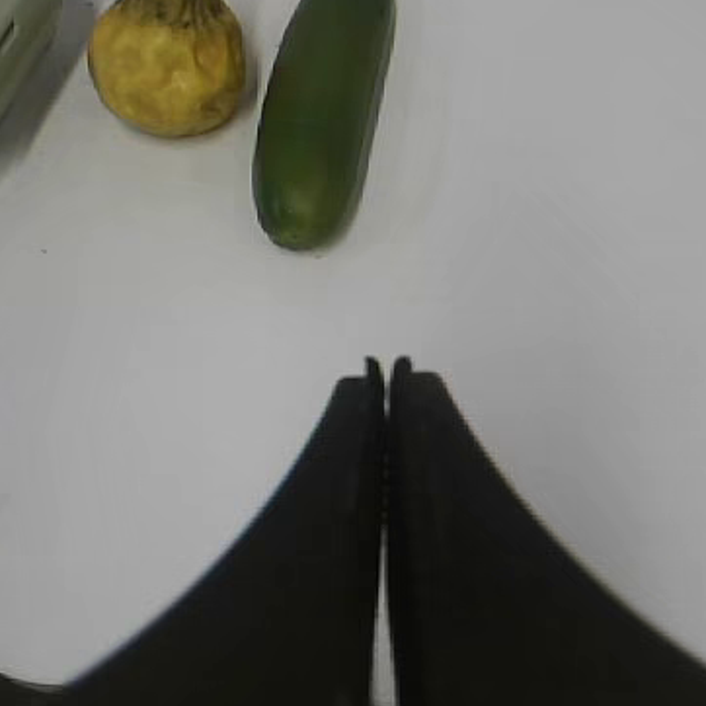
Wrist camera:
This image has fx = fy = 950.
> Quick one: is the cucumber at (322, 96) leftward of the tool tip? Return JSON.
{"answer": true}
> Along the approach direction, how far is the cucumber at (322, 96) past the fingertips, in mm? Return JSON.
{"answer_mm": 297}
